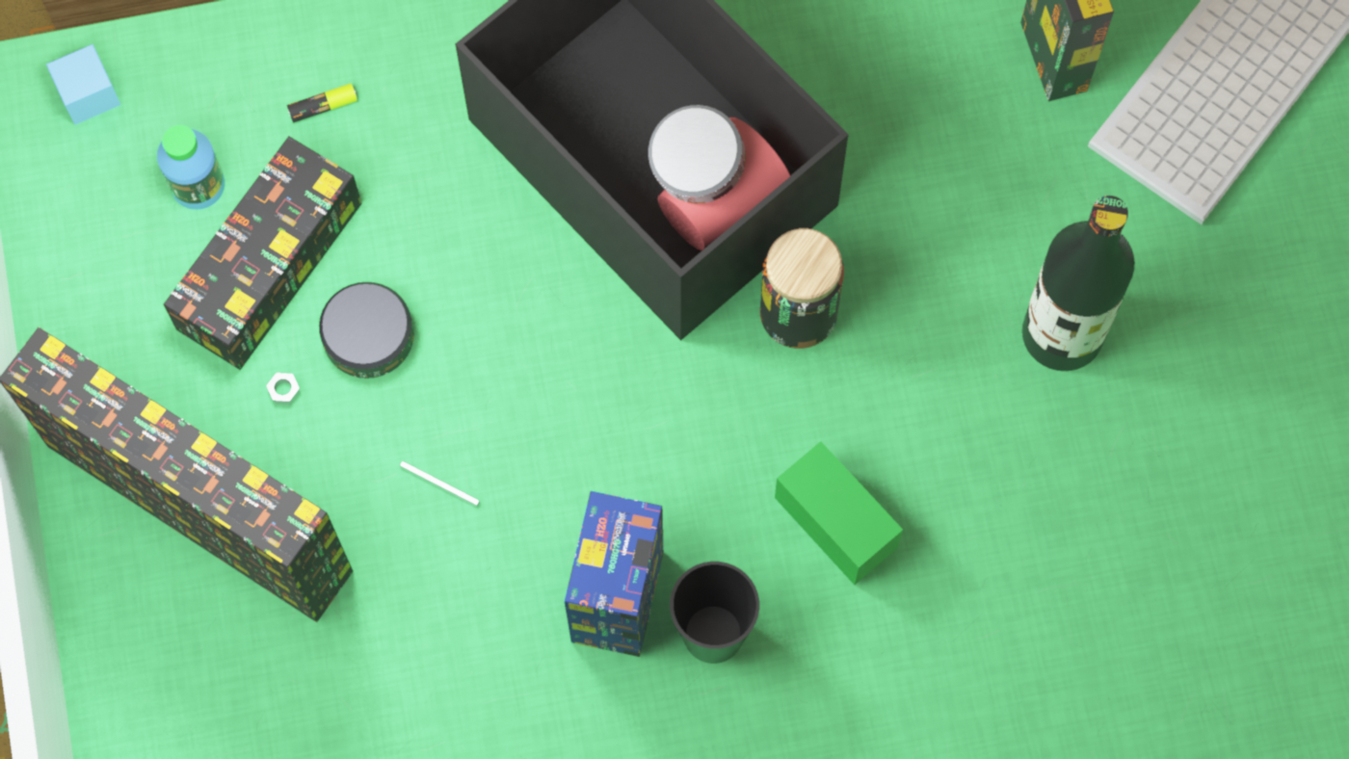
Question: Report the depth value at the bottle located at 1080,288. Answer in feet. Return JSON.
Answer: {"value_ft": 7.9}

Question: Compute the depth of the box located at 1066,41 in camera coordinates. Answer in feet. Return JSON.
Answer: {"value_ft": 8.3}

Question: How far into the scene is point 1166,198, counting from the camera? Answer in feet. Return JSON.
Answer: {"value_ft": 8.6}

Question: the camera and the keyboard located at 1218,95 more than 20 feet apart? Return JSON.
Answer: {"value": false}

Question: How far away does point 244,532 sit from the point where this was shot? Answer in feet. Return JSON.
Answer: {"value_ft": 7.7}

